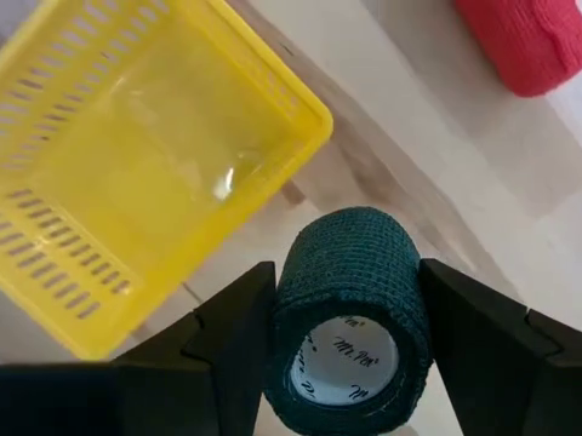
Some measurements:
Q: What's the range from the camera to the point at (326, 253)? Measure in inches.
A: Close to 4.1 in.
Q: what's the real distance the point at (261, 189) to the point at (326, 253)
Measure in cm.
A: I'd say 7.7 cm.
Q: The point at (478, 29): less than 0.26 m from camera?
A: Yes
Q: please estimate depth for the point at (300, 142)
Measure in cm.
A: It's roughly 17.8 cm from the lens.
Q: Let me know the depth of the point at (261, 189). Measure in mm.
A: Maybe 174 mm.
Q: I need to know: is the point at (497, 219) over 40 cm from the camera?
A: No
